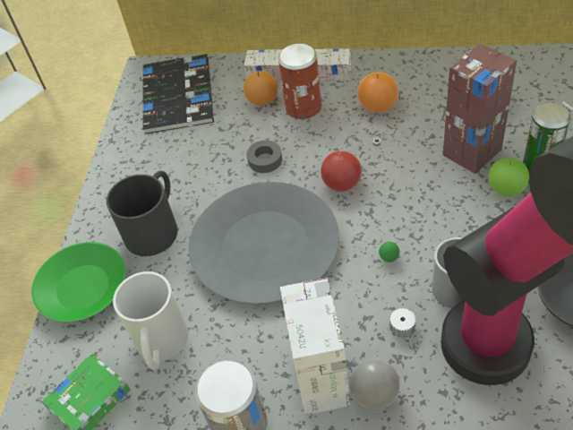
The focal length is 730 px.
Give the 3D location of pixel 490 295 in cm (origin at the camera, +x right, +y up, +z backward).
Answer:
(22.1, -8.7, -79.1)

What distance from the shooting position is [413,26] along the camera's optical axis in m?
1.43

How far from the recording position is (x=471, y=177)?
3.852ft

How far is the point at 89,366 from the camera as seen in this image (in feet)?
3.28

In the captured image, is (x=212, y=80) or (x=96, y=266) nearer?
(x=96, y=266)

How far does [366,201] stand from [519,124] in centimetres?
30.6

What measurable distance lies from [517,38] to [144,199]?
2.601 feet

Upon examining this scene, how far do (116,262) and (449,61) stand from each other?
2.329 feet

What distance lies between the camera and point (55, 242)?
2136 millimetres

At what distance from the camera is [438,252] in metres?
1.00

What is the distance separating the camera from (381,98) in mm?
1246

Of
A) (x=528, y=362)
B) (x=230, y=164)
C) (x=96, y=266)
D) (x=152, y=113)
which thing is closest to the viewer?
(x=528, y=362)

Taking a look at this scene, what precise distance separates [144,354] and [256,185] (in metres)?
0.36

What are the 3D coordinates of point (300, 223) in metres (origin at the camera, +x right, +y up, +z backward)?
(0.022, -0.013, -1.148)

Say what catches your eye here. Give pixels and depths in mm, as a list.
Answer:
- box (86, 395): 974 mm
- plate (262, 241): 1134 mm
- ball (389, 252): 1066 mm

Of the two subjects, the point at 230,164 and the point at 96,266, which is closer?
the point at 96,266

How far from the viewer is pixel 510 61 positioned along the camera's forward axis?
3.480 ft

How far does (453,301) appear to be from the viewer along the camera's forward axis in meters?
1.01
